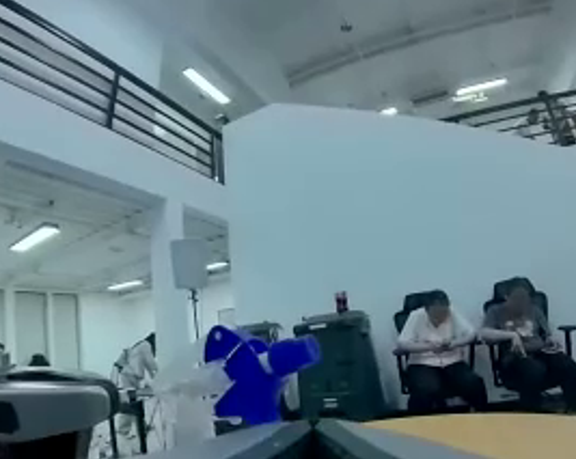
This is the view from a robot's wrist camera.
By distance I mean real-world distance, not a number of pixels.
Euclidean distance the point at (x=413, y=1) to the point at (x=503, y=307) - 4.32 meters.
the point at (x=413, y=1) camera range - 3.94 meters.
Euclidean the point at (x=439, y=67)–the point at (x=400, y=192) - 3.88 meters.
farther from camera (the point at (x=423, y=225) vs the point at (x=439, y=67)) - The point at (x=439, y=67).
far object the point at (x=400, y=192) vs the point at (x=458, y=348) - The point at (x=400, y=192).
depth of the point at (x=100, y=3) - 2.89 meters.
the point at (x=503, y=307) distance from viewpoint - 1.77 meters.
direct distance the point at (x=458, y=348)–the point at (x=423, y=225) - 1.04 meters.
